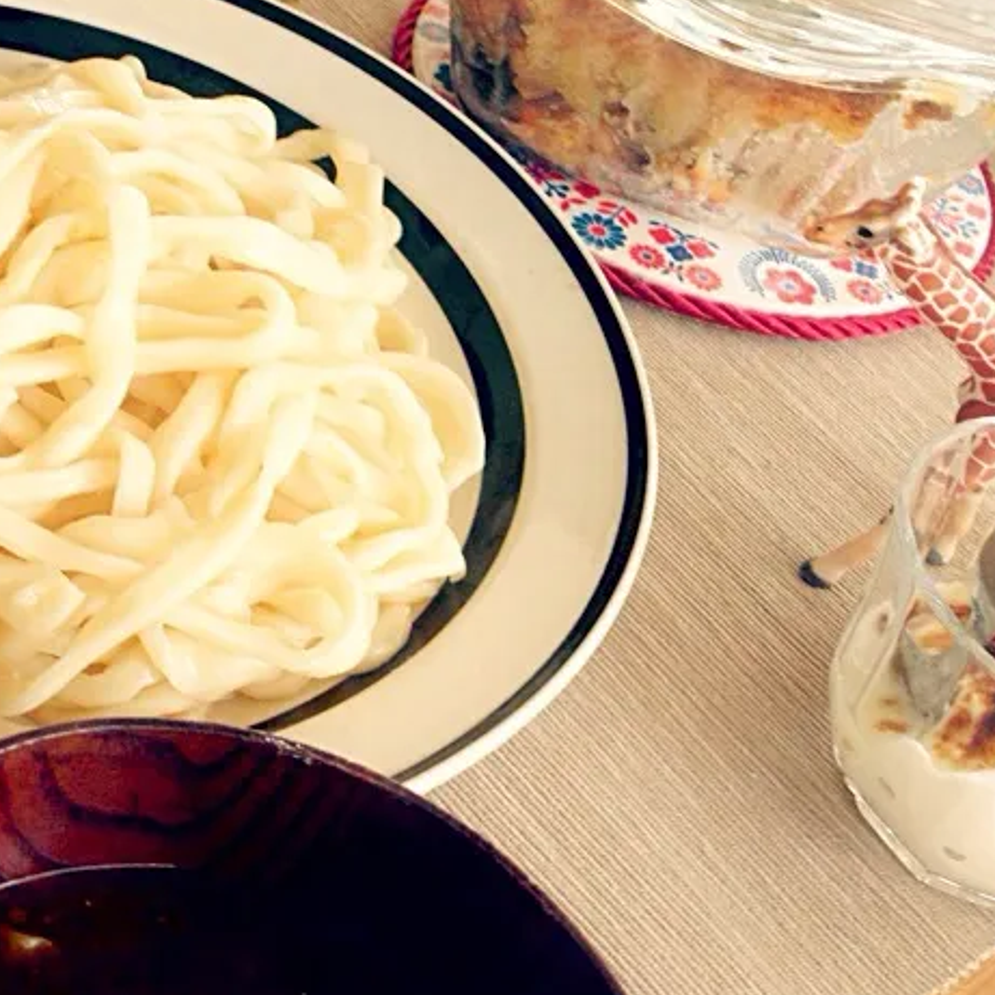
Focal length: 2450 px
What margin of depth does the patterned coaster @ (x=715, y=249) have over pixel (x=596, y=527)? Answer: about 137mm
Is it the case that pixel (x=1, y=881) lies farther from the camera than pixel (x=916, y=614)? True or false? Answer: false
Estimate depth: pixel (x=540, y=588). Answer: about 484mm
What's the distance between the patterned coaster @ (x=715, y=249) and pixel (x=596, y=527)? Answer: about 161mm
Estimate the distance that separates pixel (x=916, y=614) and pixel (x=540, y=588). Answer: about 79mm
